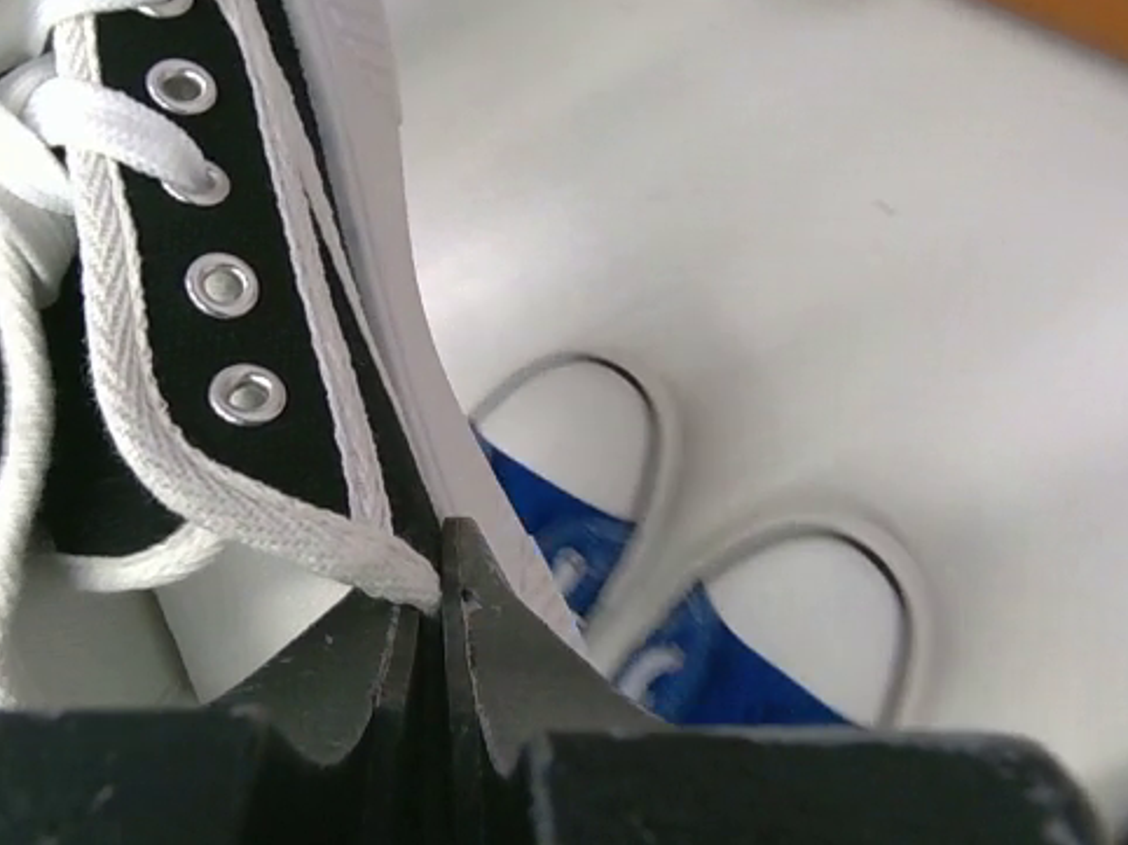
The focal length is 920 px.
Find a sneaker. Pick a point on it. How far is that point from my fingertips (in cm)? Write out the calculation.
Where the fingertips would meet: pixel (435, 537), depth ≈ 14.9 cm
Sneaker: pixel (576, 429), depth ≈ 32.7 cm
Ahead = object depth − fingertip depth = 32.7 − 14.9 = 17.8 cm
Right of the fingertips ≈ 4.6 cm
Down from the fingertips ≈ -1.4 cm
Total distance = √(ahead² + right² + down²) = √(17.8² + 4.6² + (-1.4)²) = 18.4 cm
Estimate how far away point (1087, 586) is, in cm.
30.3
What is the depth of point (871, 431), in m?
0.332
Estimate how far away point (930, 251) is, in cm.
33.3
